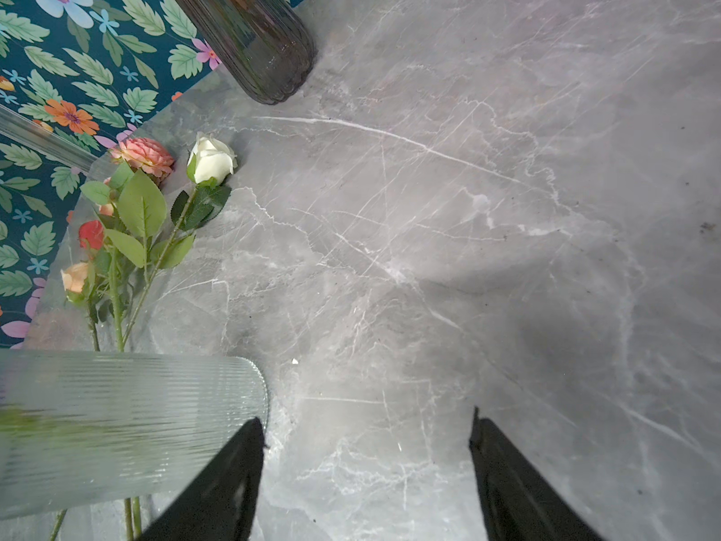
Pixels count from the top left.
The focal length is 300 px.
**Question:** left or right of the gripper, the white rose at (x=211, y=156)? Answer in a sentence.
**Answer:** Relative to the end effector, the white rose at (x=211, y=156) falls on the left.

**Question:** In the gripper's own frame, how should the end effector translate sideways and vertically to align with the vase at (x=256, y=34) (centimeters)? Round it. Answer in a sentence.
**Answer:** The gripper should go 11 cm to the left and 14 cm up.

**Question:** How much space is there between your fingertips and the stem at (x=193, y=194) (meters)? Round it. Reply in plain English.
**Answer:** Straight-line range from the fingertips to the stem at (x=193, y=194): 0.36 m.

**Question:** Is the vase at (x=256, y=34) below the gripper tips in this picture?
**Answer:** No.

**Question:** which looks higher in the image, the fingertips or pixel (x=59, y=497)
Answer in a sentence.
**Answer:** The fingertips are higher in the image.

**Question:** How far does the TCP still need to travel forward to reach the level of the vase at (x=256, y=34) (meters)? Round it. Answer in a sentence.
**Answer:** Ignoring sideways offset, the vase at (x=256, y=34) is ahead of the fingertips along the gripper's axis by 0.32 m.

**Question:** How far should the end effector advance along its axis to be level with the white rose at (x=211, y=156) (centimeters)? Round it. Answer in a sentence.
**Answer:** Along where the gripper points, the separation between its tips and the white rose at (x=211, y=156) is 30 cm.

